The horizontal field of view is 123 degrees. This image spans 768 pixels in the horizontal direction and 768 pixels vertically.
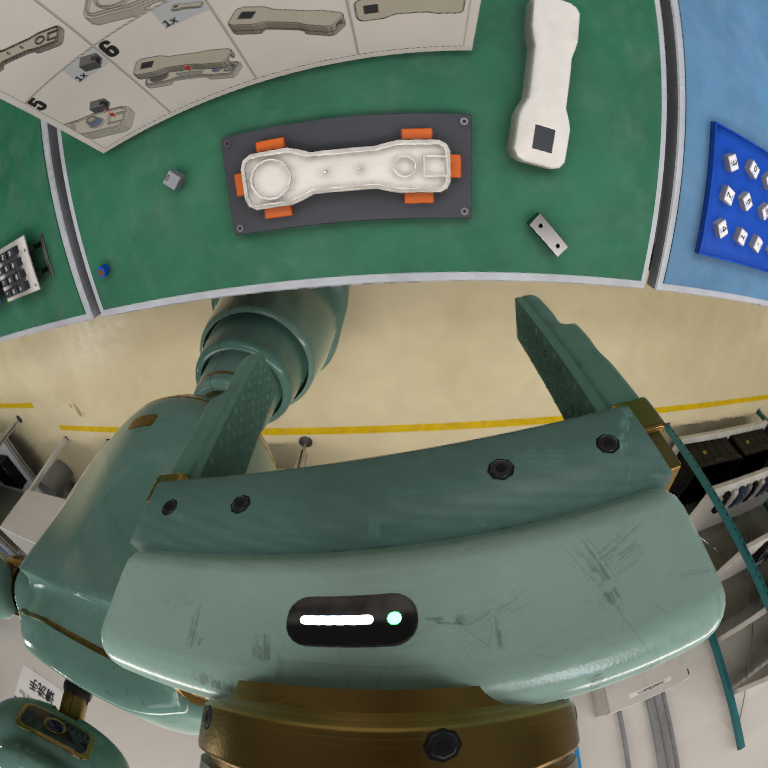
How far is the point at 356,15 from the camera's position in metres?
0.182

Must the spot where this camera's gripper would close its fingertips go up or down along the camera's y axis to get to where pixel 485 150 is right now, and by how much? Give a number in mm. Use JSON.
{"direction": "up", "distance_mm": 219}

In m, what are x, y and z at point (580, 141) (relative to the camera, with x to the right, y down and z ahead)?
(0.210, -0.260, 0.282)

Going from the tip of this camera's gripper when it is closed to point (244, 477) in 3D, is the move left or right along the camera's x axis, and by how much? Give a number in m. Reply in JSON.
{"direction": "left", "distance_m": 0.032}

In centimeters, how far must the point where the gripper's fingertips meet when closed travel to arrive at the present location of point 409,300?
121.4

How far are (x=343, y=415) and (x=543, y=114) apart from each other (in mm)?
1499

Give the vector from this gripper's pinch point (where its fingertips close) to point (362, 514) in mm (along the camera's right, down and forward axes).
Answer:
(-5, 39, -94)

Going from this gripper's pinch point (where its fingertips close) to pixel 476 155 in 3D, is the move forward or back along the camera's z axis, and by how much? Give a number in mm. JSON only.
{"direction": "forward", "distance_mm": 151}

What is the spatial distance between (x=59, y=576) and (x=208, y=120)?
1.730 ft

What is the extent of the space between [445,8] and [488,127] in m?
0.132

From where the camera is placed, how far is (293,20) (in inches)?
6.98

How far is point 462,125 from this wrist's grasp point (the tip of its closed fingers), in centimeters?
27.2

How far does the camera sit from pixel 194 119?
10.59 inches

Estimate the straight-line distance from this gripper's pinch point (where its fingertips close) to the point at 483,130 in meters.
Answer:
0.289

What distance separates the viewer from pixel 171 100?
234mm

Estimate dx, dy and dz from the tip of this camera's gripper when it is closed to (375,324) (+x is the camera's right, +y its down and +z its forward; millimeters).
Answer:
(-35, -215, 1233)

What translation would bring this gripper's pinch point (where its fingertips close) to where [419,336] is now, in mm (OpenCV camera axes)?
(139, -172, 1263)

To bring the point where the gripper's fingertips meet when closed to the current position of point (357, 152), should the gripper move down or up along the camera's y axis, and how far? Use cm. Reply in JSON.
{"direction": "up", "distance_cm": 19.5}

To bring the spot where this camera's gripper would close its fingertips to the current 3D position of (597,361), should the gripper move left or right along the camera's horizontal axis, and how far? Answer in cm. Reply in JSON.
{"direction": "right", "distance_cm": 6.1}

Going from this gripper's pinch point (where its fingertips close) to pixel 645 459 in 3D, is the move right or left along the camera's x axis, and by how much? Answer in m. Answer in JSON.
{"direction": "right", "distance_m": 0.044}
